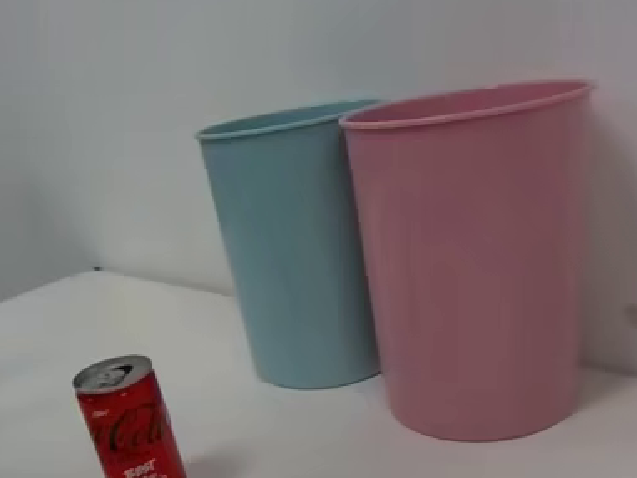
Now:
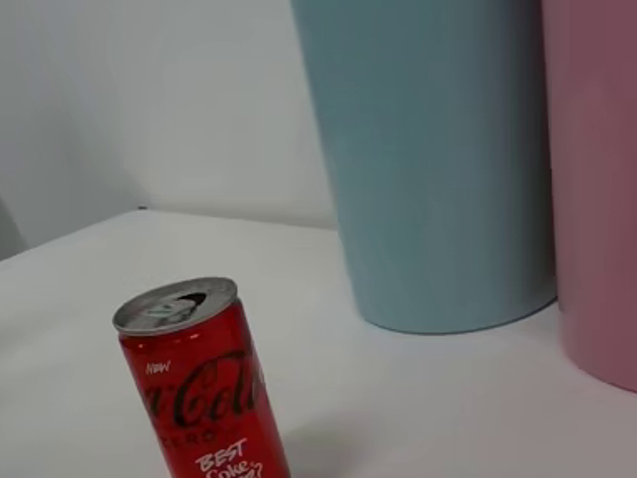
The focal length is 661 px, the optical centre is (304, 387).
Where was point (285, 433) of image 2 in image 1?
[187, 456]
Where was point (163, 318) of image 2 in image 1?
[104, 382]
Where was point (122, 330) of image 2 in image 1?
[78, 389]
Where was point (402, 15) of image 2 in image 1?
[271, 182]
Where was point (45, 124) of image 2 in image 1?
[12, 190]
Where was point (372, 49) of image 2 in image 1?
[253, 200]
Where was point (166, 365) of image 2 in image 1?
[105, 412]
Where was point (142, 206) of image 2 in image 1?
[97, 267]
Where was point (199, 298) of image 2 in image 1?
[128, 369]
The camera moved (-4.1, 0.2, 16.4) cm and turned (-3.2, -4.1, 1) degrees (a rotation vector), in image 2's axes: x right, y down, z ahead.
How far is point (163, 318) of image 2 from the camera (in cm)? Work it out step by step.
Same point in image 1: (104, 382)
Lens distortion: small
Without the rotation = (104, 382) rotated by (3.2, 4.1, -1) degrees = (154, 348)
Disparity in y = 348 − 318 = 30 px
Pixels from centre = 348 − 387 = -39 px
Depth = (focal length × move down − pixels from centre × move ahead) ÷ disparity = (661 × 0.2 − (-39) × 16.4) ÷ 30 = (132.2 − (-639.6)) ÷ 30 = 771.8 ÷ 30 = 25.7 cm
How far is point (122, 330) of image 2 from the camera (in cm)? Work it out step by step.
Same point in image 1: (78, 389)
Lens distortion: small
Without the rotation = (78, 389) rotated by (3.2, 4.1, -1) degrees = (129, 356)
Disparity in y = 356 − 330 = 26 px
Pixels from centre = 356 − 387 = -31 px
Depth = (focal length × move down − pixels from centre × move ahead) ÷ disparity = (661 × 0.2 − (-31) × 16.4) ÷ 26 = (132.2 − (-508.4)) ÷ 26 = 640.6 ÷ 26 = 24.6 cm
